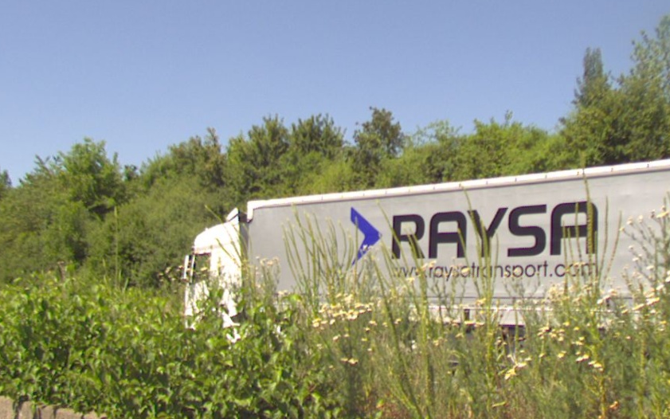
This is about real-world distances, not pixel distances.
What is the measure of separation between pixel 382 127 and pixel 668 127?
1176 cm

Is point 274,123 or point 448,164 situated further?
point 274,123

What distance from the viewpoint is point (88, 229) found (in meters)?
51.7

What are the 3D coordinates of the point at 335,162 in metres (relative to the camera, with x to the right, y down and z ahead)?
(0.01, -2.15, 38.40)

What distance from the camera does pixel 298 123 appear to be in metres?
42.1

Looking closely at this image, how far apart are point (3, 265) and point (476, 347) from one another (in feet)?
173

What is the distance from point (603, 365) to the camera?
319cm

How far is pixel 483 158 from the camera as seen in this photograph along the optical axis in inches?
1268

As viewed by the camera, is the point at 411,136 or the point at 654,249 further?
the point at 411,136

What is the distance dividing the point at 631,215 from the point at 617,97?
28.1 meters

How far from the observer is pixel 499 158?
32.6 meters

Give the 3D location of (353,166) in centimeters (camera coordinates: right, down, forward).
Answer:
(81, -179, 3536)

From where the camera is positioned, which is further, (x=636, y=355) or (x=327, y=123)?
(x=327, y=123)

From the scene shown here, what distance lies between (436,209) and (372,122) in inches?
764

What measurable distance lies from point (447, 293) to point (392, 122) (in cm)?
3324

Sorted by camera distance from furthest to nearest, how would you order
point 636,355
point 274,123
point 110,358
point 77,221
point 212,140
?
point 77,221
point 212,140
point 274,123
point 110,358
point 636,355

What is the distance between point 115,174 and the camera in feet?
187

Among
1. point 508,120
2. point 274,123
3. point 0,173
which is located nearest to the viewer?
point 508,120

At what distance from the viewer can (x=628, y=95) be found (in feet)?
96.1

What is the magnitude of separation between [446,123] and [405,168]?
4.48 metres

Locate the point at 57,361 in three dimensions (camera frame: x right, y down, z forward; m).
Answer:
(-1.56, 0.83, 4.41)

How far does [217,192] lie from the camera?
1684 inches

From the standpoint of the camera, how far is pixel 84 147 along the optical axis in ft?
180
